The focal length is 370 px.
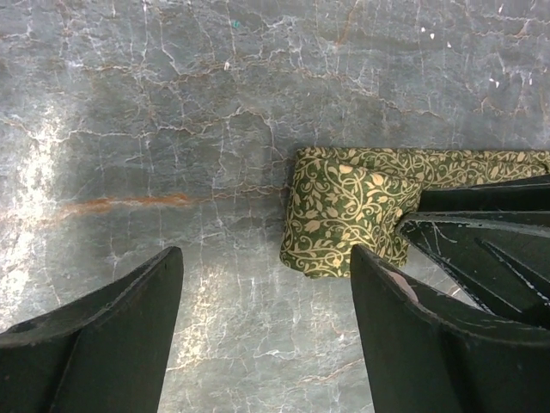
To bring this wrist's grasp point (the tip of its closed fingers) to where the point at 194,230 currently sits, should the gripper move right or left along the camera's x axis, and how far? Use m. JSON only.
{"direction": "left", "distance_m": 0.034}

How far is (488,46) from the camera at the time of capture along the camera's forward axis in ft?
0.742

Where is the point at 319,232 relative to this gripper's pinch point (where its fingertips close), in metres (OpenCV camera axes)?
(0.023, -0.008, 0.014)

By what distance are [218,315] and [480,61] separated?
21.3 centimetres

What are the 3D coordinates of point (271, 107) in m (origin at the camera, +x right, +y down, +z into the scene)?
(-0.002, -0.047, 0.179)

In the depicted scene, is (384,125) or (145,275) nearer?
(145,275)

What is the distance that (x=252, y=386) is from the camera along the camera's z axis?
0.202m

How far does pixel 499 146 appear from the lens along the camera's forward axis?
245mm

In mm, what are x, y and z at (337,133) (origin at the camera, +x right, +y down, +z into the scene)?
(33, -38, 196)

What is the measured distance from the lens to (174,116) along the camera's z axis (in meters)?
0.163

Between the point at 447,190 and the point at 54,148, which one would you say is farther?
the point at 447,190

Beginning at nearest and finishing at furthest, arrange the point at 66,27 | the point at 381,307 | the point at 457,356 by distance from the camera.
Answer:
1. the point at 457,356
2. the point at 381,307
3. the point at 66,27

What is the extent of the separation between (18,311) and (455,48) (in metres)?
0.260

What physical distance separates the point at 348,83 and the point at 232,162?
74 millimetres

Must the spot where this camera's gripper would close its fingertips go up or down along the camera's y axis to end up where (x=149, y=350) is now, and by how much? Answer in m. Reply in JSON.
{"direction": "down", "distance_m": 0.023}

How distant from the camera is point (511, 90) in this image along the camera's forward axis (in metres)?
0.241

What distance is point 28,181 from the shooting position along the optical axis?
14.5cm

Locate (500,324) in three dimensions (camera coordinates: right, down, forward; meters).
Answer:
(0.046, 0.024, 0.076)

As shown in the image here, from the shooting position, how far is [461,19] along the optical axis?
8.46 inches

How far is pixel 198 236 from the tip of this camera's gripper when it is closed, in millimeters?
42

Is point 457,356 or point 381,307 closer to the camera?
point 457,356

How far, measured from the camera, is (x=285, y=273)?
7.82 inches

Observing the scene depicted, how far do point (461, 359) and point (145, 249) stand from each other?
0.454ft

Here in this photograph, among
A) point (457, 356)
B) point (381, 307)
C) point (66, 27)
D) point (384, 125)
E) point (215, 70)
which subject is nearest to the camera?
point (457, 356)

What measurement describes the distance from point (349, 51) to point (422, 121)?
0.062 m

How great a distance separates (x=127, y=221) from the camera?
16.3 centimetres

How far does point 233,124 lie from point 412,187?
0.092 m
